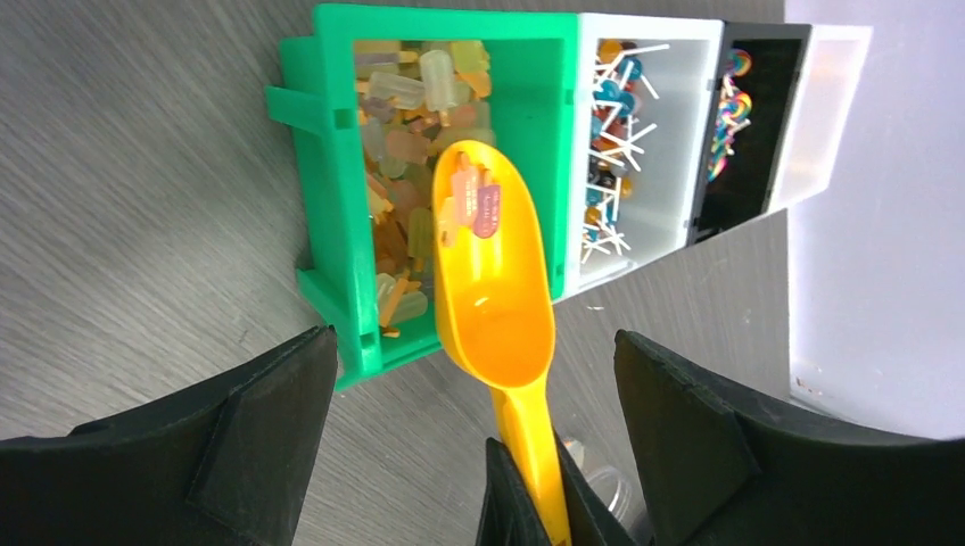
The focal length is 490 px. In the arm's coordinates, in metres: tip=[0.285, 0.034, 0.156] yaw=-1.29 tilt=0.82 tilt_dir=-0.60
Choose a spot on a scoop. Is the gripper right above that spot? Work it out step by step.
Scoop: pixel (494, 306)
Where the gripper would land: (372, 273)
Error right in the picture: about 0.069 m
Error up in the picture: about -0.039 m
Picture right, in the arm's axes = (cos(yaw), sin(yaw)) = (cos(-1.29), sin(-1.29)) = (0.277, -0.961)
Picture up, in the arm's axes = (-sin(yaw), cos(yaw)) = (0.961, 0.277)
Move = error right * picture right + error up * picture up = 0.069 * (0.277, -0.961) + (-0.039) * (0.961, 0.277) = (-0.018, -0.077) m
Goal = tip + move = (0.285, 0.034) + (-0.018, -0.077) = (0.267, -0.043) m
Distance to move = sqrt((-0.018)^2 + (-0.077)^2) = 0.079 m
Lined up (within 0.02 m)? 0.079 >= 0.02, so no
